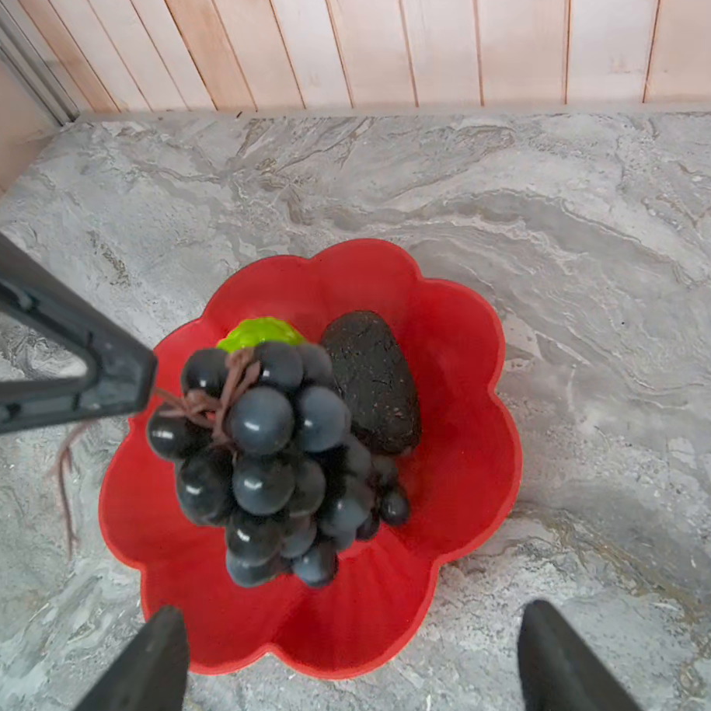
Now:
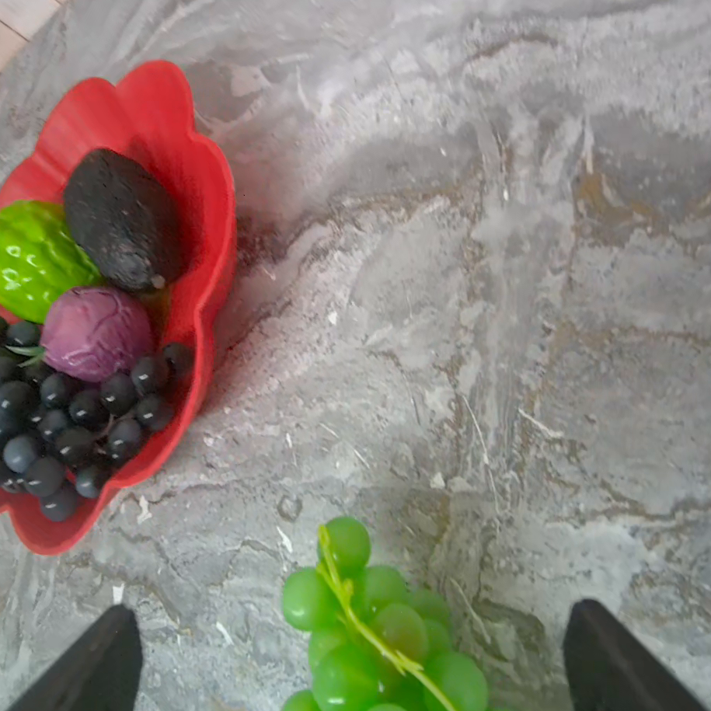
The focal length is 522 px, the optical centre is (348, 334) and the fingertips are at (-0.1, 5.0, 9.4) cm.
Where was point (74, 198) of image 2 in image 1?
[350, 349]
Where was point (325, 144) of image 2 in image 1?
[576, 457]
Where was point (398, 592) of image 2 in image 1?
out of view
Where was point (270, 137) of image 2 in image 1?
[523, 403]
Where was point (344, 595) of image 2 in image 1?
out of view
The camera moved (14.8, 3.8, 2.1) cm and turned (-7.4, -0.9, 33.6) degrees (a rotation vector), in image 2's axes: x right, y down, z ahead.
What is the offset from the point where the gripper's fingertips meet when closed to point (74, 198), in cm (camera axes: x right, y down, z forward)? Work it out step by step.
In image 1: (350, 349)
Lens distortion: small
Without the rotation = (350, 349) rotated by (7.4, 0.9, -33.6) degrees = (346, 279)
Parallax in x = 346 - 74 = 272 px
Pixels from centre = 346 - 348 = -2 px
Depth = (focal length * move right - pixels from centre * move ahead) / parallax = (522 * 14.8 - (-2) * 2.1) / 272 = (7725.6 - (-4.2)) / 272 = 7729.8 / 272 = 28.4 cm
Right of the camera: about -14.8 cm
Down from the camera: about -7.0 cm
From the fingertips = (right, down, depth) - fingertips = (-14.8, -7.0, 28.4) - (-0.1, 5.0, 9.4) = (-14.7, -12.0, 19.0) cm
Would closing now pinch that exact spot? no
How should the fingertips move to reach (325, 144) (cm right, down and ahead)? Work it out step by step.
In image 1: (576, 457)
Lens distortion: small
Without the rotation = (576, 457) rotated by (7.4, 0.9, -33.6) degrees = (595, 244)
Parallax in x = 595 - 325 = 270 px
Pixels from centre = 595 - 348 = 247 px
Depth = (focal length * move right - pixels from centre * move ahead) / parallax = (522 * 14.8 - 247 * 2.1) / 270 = (7725.6 - 518.7) / 270 = 7206.9 / 270 = 26.7 cm
Right of the camera: about -1.2 cm
Down from the camera: about -9.1 cm
From the fingertips = (right, down, depth) - fingertips = (-1.2, -9.1, 26.7) - (-0.1, 5.0, 9.4) = (-1.1, -14.1, 17.3) cm
Would closing now pinch that exact spot? no
